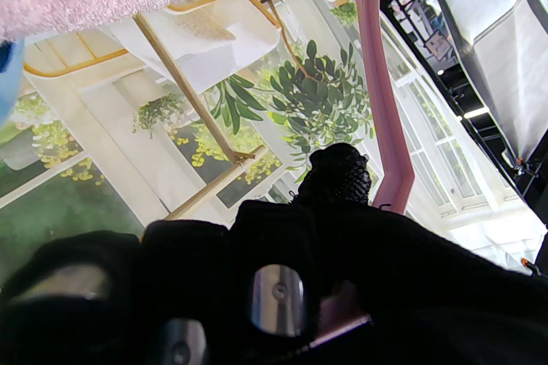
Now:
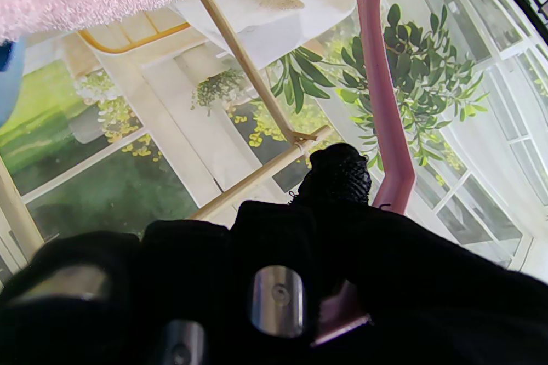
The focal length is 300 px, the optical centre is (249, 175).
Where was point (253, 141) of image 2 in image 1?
[196, 161]
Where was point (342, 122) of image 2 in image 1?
[274, 142]
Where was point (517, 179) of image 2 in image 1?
[417, 184]
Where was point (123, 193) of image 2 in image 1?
[63, 219]
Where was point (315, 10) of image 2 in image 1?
[246, 42]
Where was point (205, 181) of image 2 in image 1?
[151, 202]
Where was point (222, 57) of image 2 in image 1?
[161, 82]
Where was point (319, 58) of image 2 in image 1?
[251, 85]
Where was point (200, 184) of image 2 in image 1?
[145, 206]
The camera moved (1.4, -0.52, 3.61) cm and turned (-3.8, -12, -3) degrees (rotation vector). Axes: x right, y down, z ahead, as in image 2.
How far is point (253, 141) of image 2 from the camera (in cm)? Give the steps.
In image 1: (196, 161)
Lens distortion: small
With the camera's turn undone = (196, 161) rotated by (3.8, 12, 3) degrees = (261, 140)
Parallax in x = 261 - 253 = 8 px, too small to triangulate
Depth ≈ 53.7 cm
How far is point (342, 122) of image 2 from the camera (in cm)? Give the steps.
In image 1: (274, 142)
Lens distortion: small
With the camera's turn undone = (274, 142) rotated by (3.8, 12, 3) degrees = (342, 123)
Parallax in y = 123 - 122 = 1 px, too small to triangulate
Depth ≈ 59.8 cm
